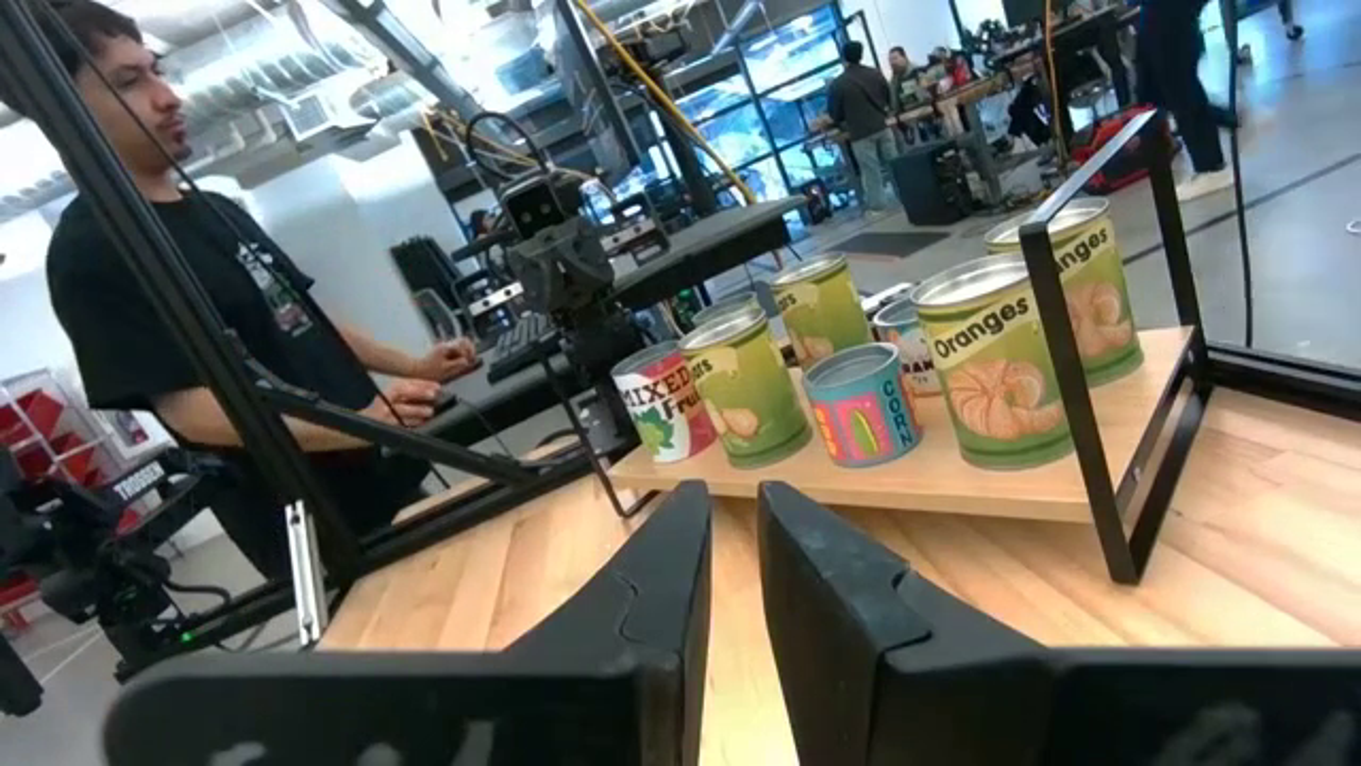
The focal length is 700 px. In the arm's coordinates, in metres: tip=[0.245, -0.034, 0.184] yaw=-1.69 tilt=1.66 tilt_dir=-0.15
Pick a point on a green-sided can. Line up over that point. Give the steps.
Green-sided can: at (738, 371)
Spot straight below the gripper: below the picture
Gap right in the picture ≈ 0.004 m
Gap up in the picture ≈ 0.364 m
Picture right, in the arm's axes = (cos(yaw), sin(yaw)) = (cos(-1.69), sin(-1.69)) = (-0.119, -0.993)
Picture up, in the arm's axes = (-sin(yaw), cos(yaw)) = (0.993, -0.119)
Move = gap right · picture right + gap up · picture up = 0.004 · (-0.119, -0.993) + 0.364 · (0.993, -0.119) = (0.361, -0.047) m
New position = tip + move = (0.245, -0.034) + (0.361, -0.047) = (0.606, -0.081) m
Length of the move = √(0.361² + (-0.047)²) = 0.364 m
Lined up before moving (within 0.02 m)? 0.364 ≥ 0.02, so no
